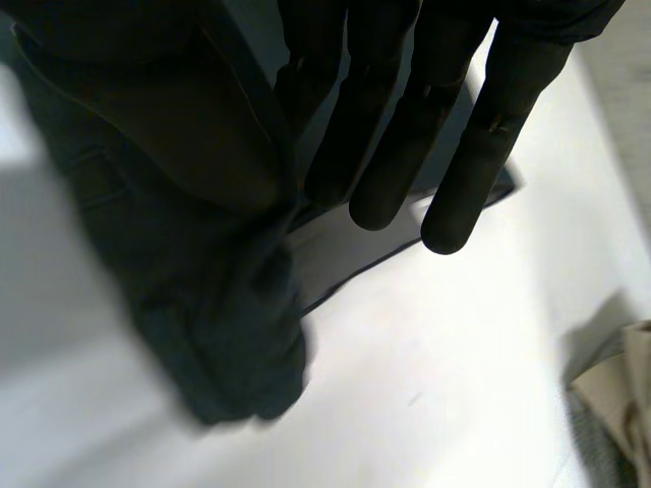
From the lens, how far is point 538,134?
462 millimetres

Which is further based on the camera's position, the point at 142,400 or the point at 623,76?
the point at 623,76

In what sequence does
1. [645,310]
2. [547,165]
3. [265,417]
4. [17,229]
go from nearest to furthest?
[17,229], [265,417], [547,165], [645,310]

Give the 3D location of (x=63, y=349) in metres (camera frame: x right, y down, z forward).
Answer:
(-0.097, 0.041, 0.149)

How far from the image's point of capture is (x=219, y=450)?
173mm

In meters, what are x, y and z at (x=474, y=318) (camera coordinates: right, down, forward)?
(0.116, 0.060, 0.305)

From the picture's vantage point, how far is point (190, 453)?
16.6cm

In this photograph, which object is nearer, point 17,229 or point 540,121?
point 17,229

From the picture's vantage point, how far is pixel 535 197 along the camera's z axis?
0.416 m

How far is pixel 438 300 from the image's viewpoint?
28.5cm

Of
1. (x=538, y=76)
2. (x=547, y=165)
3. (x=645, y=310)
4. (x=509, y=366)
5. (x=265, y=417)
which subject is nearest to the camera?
(x=538, y=76)

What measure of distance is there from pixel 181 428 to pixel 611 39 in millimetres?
754

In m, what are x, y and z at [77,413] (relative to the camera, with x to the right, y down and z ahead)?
(-0.091, 0.064, 0.147)

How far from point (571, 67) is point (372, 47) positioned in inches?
25.31

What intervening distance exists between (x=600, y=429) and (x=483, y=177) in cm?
33.5

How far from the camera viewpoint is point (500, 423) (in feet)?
0.970

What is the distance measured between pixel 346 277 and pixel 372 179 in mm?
118

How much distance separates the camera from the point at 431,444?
0.250 m

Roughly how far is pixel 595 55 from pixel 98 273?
0.745 m

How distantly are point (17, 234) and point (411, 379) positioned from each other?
21.8 cm

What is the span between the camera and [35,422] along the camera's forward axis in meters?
0.141

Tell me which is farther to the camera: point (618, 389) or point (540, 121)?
point (540, 121)

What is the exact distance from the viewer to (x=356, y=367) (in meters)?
0.228
